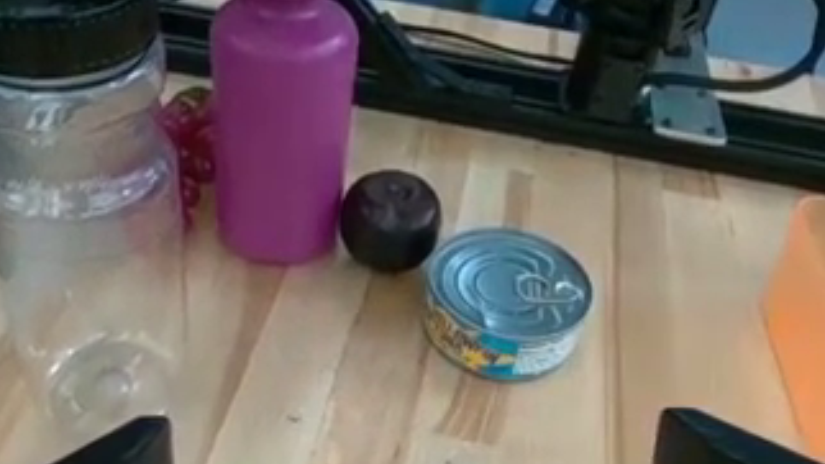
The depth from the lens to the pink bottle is 386 mm.
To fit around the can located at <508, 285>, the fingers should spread 82 mm.
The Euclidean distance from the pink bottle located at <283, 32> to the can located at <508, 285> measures 165 mm.
